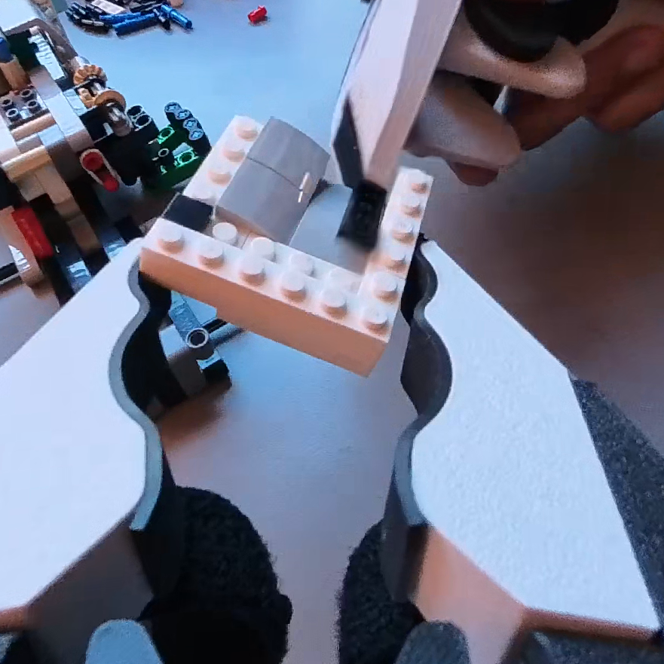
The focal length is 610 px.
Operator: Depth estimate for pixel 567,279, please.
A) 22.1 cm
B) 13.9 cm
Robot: A) 22.1 cm
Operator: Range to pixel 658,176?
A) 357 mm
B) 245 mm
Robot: B) 245 mm
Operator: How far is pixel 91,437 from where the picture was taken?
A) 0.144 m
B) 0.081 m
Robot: B) 0.081 m
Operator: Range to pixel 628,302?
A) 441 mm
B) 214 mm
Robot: B) 214 mm
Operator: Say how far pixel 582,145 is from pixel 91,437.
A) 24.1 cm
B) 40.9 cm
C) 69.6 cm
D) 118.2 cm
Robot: A) 24.1 cm
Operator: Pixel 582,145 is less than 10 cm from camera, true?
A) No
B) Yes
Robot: A) No
